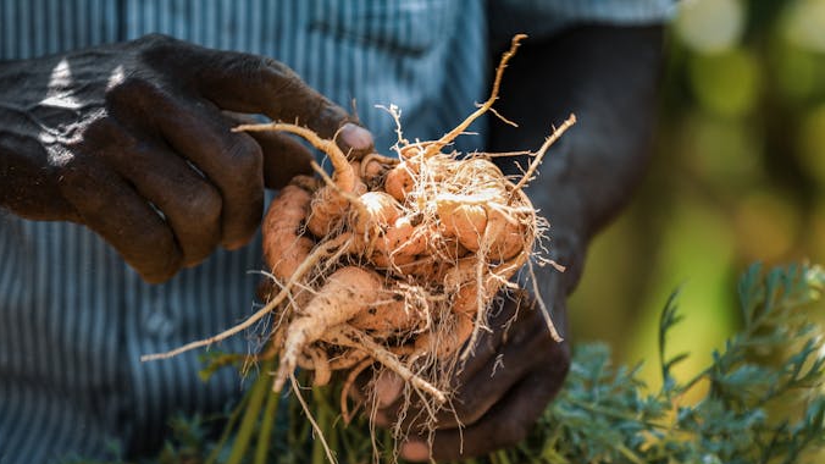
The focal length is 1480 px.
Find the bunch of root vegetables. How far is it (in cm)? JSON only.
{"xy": [394, 259], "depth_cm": 62.4}
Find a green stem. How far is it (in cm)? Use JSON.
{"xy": [232, 457], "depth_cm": 66.3}
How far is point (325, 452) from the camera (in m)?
0.665
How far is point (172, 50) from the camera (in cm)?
61.5
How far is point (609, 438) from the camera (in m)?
0.669
